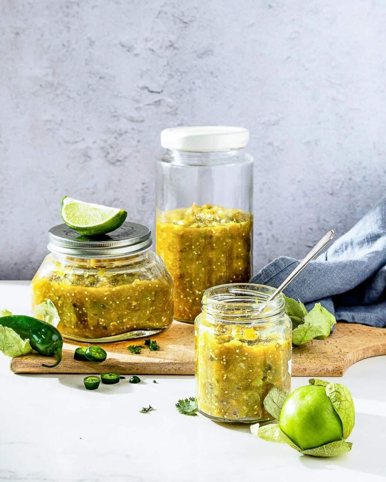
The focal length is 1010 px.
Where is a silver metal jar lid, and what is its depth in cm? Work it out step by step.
Position in the image: (100, 242)
Opposite edges: (48, 243), (151, 240)
Apparent size = sqrt((151 - 48)**2 + (243 - 240)**2) = 103 px
Real size ~ 7.8 cm
Depth = focal length * real size / apparent size = 1010 * 7.8 / 103 = 76.5 cm
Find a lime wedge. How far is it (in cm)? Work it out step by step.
Position in the image: (90, 217)
Opposite edges: (60, 211), (122, 222)
Apparent size = sqrt((122 - 60)**2 + (222 - 211)**2) = 63 px
Real size ~ 4.8 cm
Depth = focal length * real size / apparent size = 1010 * 4.8 / 63 = 77.0 cm
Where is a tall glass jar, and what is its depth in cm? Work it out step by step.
Position in the image: (203, 212)
Opposite edges: (192, 322), (208, 127)
Apparent size = sqrt((208 - 192)**2 + (322 - 127)**2) = 196 px
Real size ~ 15.7 cm
Depth = focal length * real size / apparent size = 1010 * 15.7 / 196 = 80.9 cm
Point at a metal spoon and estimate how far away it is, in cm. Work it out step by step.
Position in the image: (303, 263)
Opposite edges: (260, 310), (333, 230)
Apparent size = sqrt((333 - 260)**2 + (310 - 230)**2) = 108 px
Real size ~ 7.0 cm
Depth = focal length * real size / apparent size = 1010 * 7.0 / 108 = 65.5 cm
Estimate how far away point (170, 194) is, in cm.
82.3
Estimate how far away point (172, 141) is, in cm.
79.2
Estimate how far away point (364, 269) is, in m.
0.826
